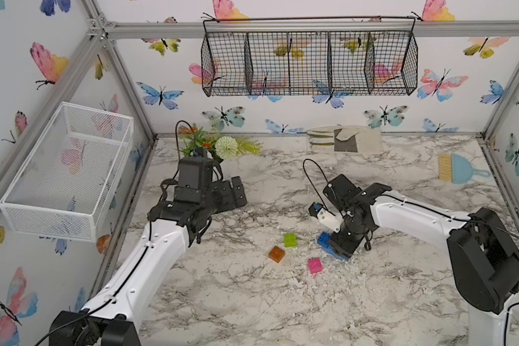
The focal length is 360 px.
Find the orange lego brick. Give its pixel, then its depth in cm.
(277, 254), 94.3 cm
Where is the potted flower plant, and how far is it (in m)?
(219, 147), 0.976 m
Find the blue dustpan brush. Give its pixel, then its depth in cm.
(453, 168), 114.0 cm
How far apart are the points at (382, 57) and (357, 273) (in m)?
0.596
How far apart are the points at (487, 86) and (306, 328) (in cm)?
91.1
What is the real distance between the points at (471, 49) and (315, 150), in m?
0.552
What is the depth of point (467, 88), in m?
1.131
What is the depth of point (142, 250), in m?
0.514
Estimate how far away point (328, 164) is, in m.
1.158
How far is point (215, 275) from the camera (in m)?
0.919
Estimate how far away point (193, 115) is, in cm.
120.9
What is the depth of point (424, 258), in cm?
94.8
